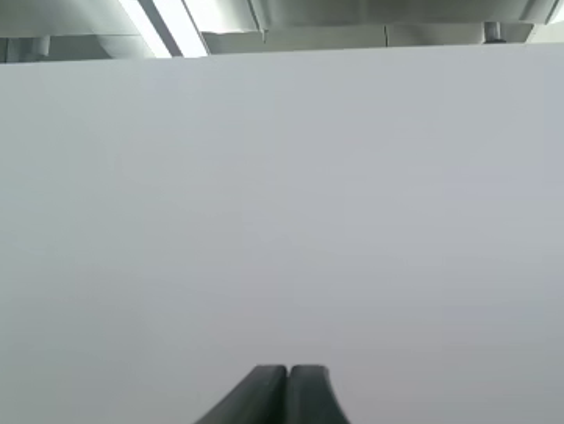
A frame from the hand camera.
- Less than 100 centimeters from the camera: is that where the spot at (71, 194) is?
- yep
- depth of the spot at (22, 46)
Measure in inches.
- about 115.5 inches
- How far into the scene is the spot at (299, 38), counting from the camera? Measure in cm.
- about 262.8 centimeters
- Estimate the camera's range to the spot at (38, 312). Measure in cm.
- about 60.7 centimeters
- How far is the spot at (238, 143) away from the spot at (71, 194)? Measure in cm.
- about 17.3 centimeters
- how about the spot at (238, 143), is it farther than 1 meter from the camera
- nope
